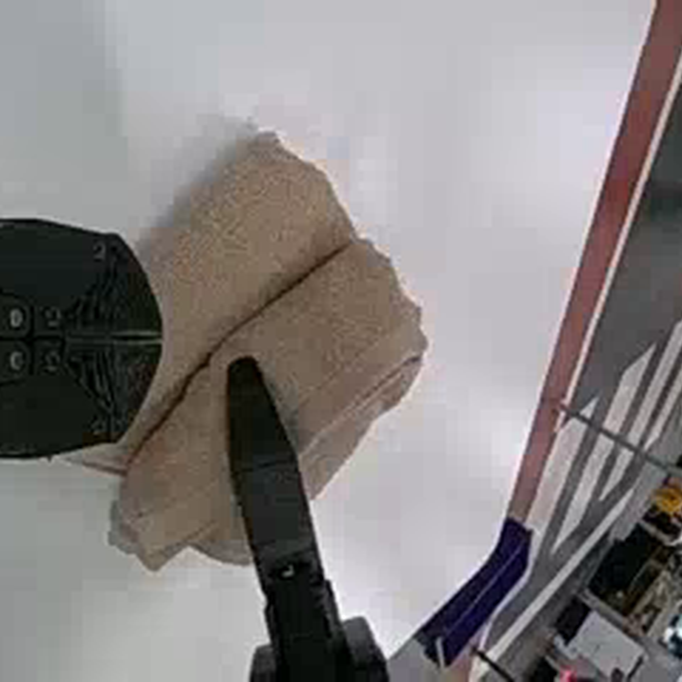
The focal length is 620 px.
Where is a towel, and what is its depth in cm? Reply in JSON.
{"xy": [262, 240], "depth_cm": 27.6}
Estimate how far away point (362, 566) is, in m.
0.585
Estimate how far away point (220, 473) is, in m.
0.283
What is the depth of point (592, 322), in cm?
346.1
